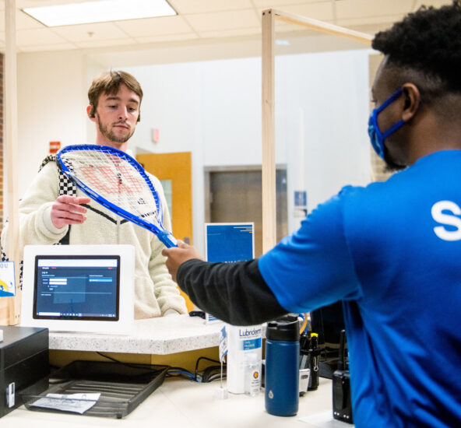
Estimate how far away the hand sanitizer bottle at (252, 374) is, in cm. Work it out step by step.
Edges: (253, 352), (252, 396)
True size ≈ 12.6 cm
Apparent size = √((253 − 252)² + (396 − 352)²) = 44 px
Focal length ≈ 490 px
Distance from the camera = focal length × true size ÷ apparent size = 490 × 12.6 ÷ 44 = 140.3 cm
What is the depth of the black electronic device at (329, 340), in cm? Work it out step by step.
Edges: (321, 307), (330, 378)
True size ≈ 24.1 cm
Apparent size = √((330 − 321)² + (378 − 307)²) = 72 px
Distance from the camera = focal length × true size ÷ apparent size = 490 × 24.1 ÷ 72 = 164.0 cm
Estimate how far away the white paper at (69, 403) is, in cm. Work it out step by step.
Edges: (31, 403), (96, 403)
True size ≈ 17.3 cm
Apparent size = 96 − 31 = 65 px
Distance from the camera = focal length × true size ÷ apparent size = 490 × 17.3 ÷ 65 = 130.4 cm
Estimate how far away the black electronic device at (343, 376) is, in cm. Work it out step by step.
Edges: (341, 331), (343, 422)
True size ≈ 22.8 cm
Apparent size = √((343 − 341)² + (422 − 331)²) = 91 px
Distance from the camera = focal length × true size ÷ apparent size = 490 × 22.8 ÷ 91 = 122.8 cm
